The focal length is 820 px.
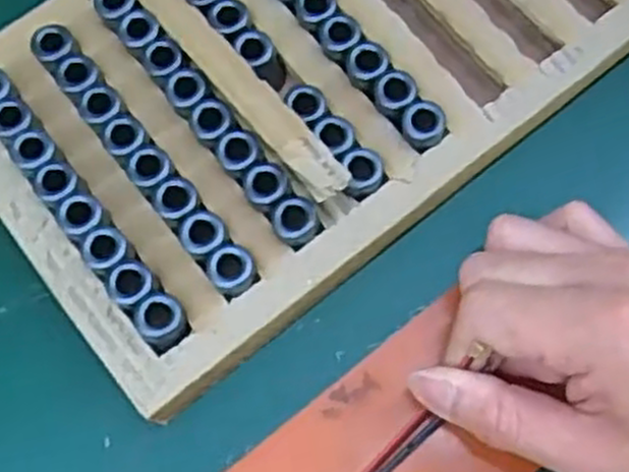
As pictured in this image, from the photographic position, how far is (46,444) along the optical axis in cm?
33.0

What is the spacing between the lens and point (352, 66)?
1.082 feet

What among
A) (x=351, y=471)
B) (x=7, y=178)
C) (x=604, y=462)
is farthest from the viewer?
(x=7, y=178)

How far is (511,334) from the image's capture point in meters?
0.257

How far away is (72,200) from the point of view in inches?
12.65

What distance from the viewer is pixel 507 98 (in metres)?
0.324

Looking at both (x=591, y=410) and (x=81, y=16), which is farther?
(x=81, y=16)

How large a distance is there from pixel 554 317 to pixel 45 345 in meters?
0.204

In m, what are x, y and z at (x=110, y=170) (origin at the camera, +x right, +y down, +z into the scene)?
(-0.083, -0.027, 0.342)

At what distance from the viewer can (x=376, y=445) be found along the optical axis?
0.302 meters

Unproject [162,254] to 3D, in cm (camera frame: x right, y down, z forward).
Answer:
(-5.9, 0.7, 32.7)

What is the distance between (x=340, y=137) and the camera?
317 mm

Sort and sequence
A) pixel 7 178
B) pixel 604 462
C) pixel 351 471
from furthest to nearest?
pixel 7 178
pixel 351 471
pixel 604 462

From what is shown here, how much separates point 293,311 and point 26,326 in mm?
113

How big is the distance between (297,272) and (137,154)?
0.078 m

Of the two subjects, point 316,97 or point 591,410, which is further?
point 316,97

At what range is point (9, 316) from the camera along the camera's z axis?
34.6 cm

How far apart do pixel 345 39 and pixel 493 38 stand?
0.061 meters

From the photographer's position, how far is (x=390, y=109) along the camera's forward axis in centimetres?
32.4

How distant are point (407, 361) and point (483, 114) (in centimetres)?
10.2

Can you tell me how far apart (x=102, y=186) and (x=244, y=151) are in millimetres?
63

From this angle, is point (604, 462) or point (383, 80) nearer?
point (604, 462)

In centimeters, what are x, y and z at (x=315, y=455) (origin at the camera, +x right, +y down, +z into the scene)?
(0.1, 8.1, 30.6)
